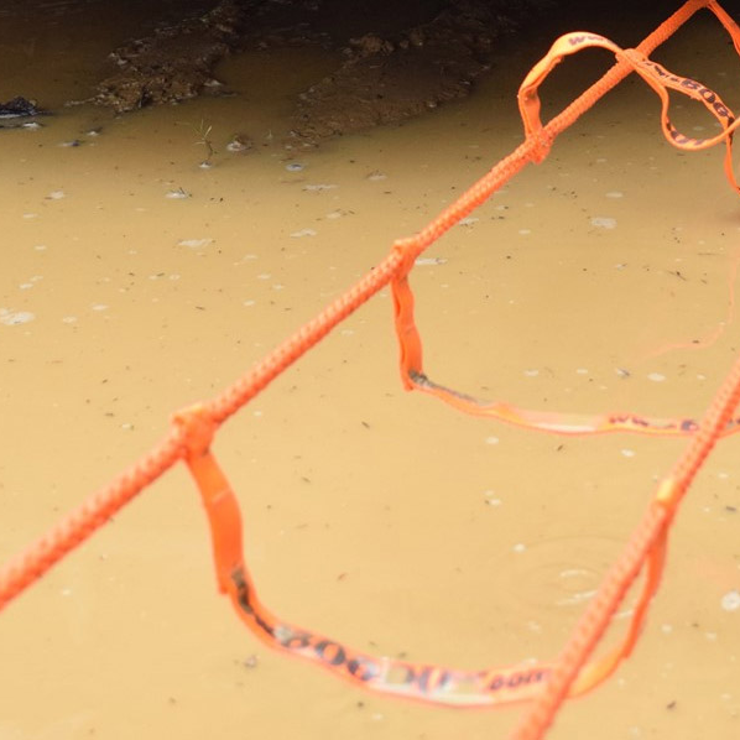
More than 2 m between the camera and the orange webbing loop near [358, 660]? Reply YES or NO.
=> NO.
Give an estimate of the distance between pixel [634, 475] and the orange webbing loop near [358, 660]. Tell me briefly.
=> They're about 0.34 m apart.
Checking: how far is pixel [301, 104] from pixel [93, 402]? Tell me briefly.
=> 0.58 m
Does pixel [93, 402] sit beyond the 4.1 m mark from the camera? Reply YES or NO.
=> NO.
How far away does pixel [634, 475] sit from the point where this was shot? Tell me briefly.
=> I'd say 1.73 m.
